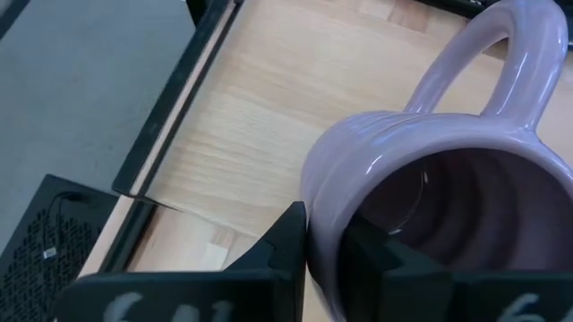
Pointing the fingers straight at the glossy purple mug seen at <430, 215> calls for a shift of 6.1 cm right and 1.9 cm down.
